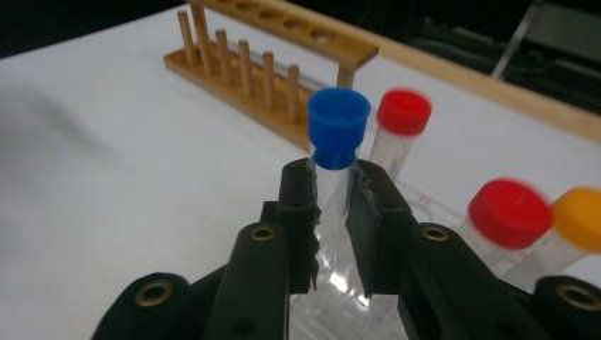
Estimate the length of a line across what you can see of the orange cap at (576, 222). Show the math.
Actual size ~ 2.0 cm
Edges: (576, 187), (576, 245)
Apparent size = 245 - 187 = 58 px
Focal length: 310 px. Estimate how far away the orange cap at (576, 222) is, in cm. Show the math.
Distance from the camera = focal length * actual size / apparent size = 310 * 2.0 / 58 = 10.7 cm
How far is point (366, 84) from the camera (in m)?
0.369
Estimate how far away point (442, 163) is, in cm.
28.3
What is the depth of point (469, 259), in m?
0.062
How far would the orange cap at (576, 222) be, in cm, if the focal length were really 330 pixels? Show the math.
Distance from the camera = focal length * actual size / apparent size = 330 * 2.0 / 58 = 11.4 cm
